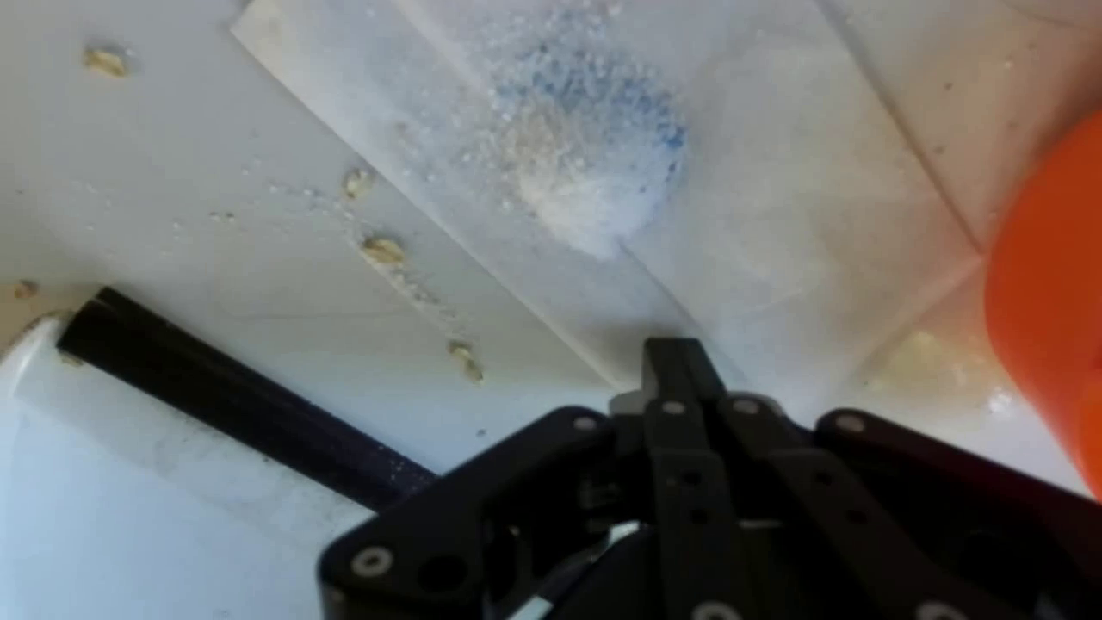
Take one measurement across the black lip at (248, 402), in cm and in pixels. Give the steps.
True size ≈ 1.9 cm
Edges: (232, 437), (262, 376)
Size in the image = √((262 − 232)² + (437 − 376)²) = 68 px
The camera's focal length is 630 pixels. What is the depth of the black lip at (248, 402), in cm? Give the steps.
Distance = focal length × true size / size in the image = 630 × 1.9 / 68 = 17.6 cm
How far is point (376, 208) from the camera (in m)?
0.15
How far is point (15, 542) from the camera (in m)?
0.19
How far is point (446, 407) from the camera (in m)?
0.18
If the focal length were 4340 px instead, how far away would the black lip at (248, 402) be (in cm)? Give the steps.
Distance = focal length × true size / size in the image = 4340 × 1.9 / 68 = 121.3 cm
